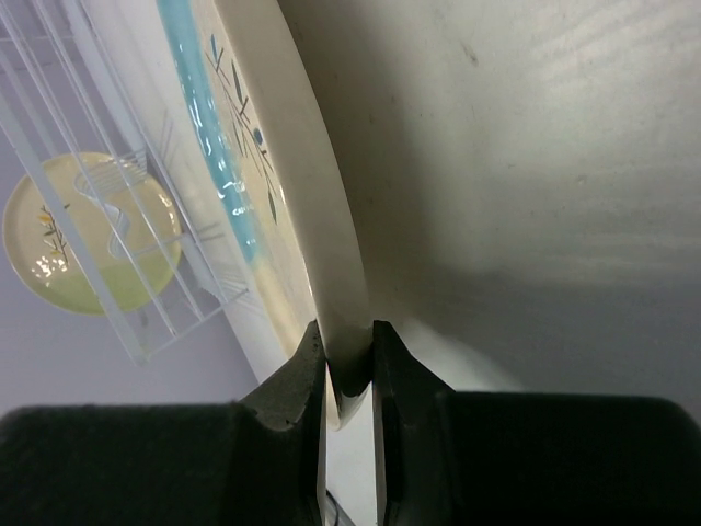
Operator: Tell me the distance from the viewpoint to the yellowish plate located at (107, 262). (Unit: cm) Round it. Don't use digits.
Robot: fifty-six centimetres
Operator: Tell me how far into the scene the surface at (386, 295) sits, measured from the camera. (Unit: cm) Round it. Don't use digits.
Robot: seventeen centimetres
Operator: What is the depth value of the surface at (382, 351), in cm? Round it. Don't use digits.
Robot: eleven centimetres
Operator: From the viewpoint of this shot, is the surface at (645, 352) under 20 centimetres away? True or false?
Robot: true
Operator: Which has more distance from the camera: the surface at (329, 172) or the surface at (367, 170)?
Robot: the surface at (367, 170)
